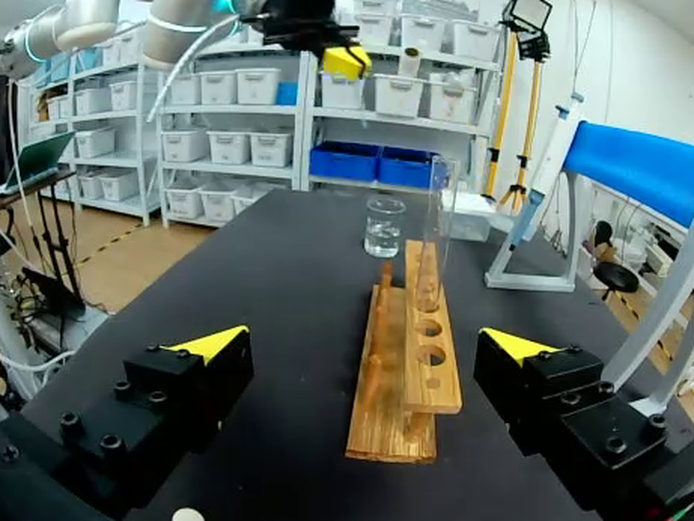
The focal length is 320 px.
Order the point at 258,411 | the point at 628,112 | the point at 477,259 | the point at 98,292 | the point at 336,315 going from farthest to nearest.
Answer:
1. the point at 628,112
2. the point at 98,292
3. the point at 477,259
4. the point at 336,315
5. the point at 258,411

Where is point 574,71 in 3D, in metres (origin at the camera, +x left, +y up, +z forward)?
(-1.840, 1.475, 1.732)

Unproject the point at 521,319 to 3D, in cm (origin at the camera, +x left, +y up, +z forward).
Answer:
(-23.0, -8.6, 37.5)

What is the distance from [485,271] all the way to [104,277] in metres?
2.092

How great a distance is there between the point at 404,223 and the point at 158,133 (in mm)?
2178

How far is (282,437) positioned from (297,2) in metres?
0.435

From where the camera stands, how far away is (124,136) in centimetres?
247.2

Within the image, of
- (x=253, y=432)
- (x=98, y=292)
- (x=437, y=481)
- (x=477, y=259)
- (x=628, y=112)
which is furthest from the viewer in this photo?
(x=628, y=112)

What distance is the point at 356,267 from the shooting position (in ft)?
1.610

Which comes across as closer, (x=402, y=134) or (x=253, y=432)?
(x=253, y=432)

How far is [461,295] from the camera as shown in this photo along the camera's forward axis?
0.429m

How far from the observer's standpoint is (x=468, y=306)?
1.332 ft

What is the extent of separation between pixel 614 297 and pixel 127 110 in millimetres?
4058

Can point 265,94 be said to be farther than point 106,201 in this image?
No

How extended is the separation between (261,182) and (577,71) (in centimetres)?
274.2

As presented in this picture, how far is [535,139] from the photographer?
2.062 meters

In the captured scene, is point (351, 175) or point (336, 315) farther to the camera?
point (351, 175)

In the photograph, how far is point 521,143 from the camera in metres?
2.091

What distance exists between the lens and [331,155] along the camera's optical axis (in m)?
1.839

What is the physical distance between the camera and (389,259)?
1.711 ft

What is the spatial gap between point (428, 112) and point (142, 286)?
200.8 centimetres

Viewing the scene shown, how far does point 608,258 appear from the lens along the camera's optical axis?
5.689ft

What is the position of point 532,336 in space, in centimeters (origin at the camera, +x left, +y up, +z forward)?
(-23.0, -10.3, 34.5)
